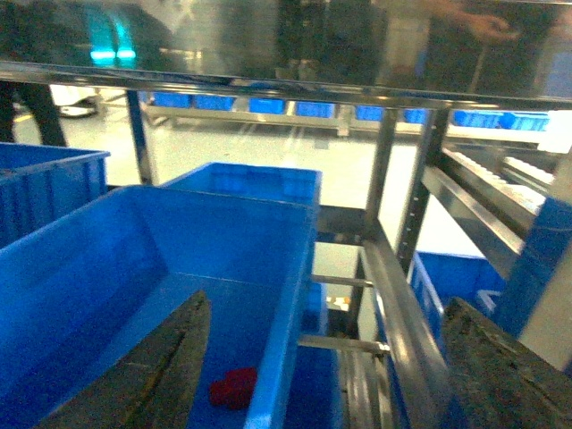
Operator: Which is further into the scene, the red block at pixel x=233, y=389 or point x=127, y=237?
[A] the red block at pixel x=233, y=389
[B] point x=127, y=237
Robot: B
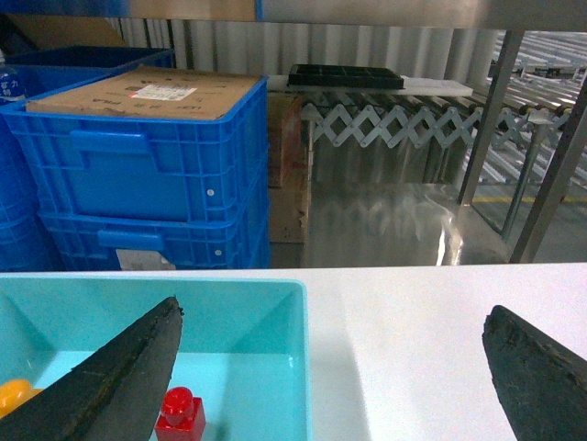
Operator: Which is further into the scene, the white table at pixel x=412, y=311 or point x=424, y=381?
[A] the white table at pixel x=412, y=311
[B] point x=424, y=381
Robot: A
